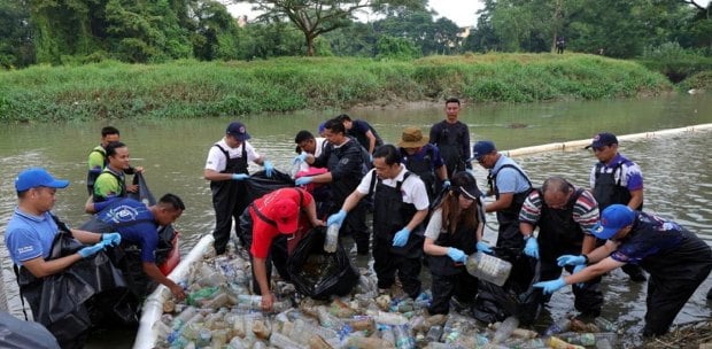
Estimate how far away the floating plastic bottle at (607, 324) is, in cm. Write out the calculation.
Edge pixels: (595, 320), (616, 331)
Physical span ≈ 20.7 cm
Span in pixels = √((616 - 595)² + (331 - 320)²) = 24 px
Focal length ≈ 530 px
Depth = focal length × physical span / span in pixels = 530 × 20.7 / 24 = 457.1 cm
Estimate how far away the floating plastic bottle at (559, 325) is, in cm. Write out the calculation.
Edge pixels: (545, 334), (570, 320)
Physical span ≈ 24.2 cm
Span in pixels = √((570 - 545)² + (334 - 320)²) = 29 px
Depth = focal length × physical span / span in pixels = 530 × 24.2 / 29 = 442.3 cm
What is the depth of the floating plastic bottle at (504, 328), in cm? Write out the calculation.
Edge pixels: (492, 342), (516, 318)
Physical span ≈ 27.8 cm
Span in pixels = √((516 - 492)² + (342 - 318)²) = 34 px
Depth = focal length × physical span / span in pixels = 530 × 27.8 / 34 = 433.4 cm
